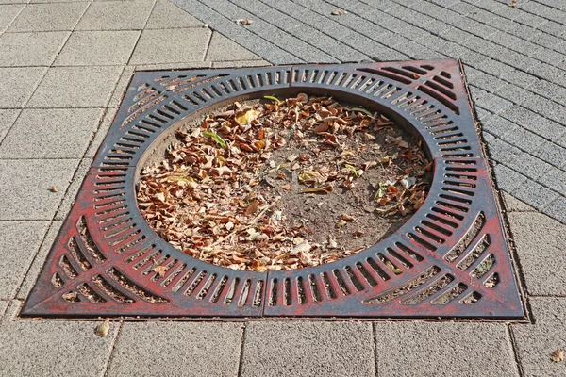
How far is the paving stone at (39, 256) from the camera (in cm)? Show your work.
Endpoints: (58, 220), (20, 299)
Actual size: about 36.8 cm
Size in the image = sqrt((58 - 20)^2 + (299 - 220)^2) = 88 px
Focal length: about 640 px
Distance = focal length * actual size / size in the image = 640 * 36.8 / 88 = 267.6 cm
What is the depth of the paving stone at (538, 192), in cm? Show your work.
Endpoints: (522, 176), (558, 196)
Actual size: about 18.2 cm
Size in the image = sqrt((558 - 522)^2 + (196 - 176)^2) = 41 px
Distance = focal length * actual size / size in the image = 640 * 18.2 / 41 = 284.1 cm
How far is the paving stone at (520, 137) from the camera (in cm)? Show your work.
Endpoints: (503, 132), (539, 149)
Actual size: about 18.9 cm
Size in the image = sqrt((539 - 503)^2 + (149 - 132)^2) = 40 px
Distance = focal length * actual size / size in the image = 640 * 18.9 / 40 = 302.4 cm
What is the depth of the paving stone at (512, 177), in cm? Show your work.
Endpoints: (494, 166), (525, 182)
Actual size: about 15.6 cm
Size in the image = sqrt((525 - 494)^2 + (182 - 166)^2) = 35 px
Distance = focal length * actual size / size in the image = 640 * 15.6 / 35 = 285.3 cm
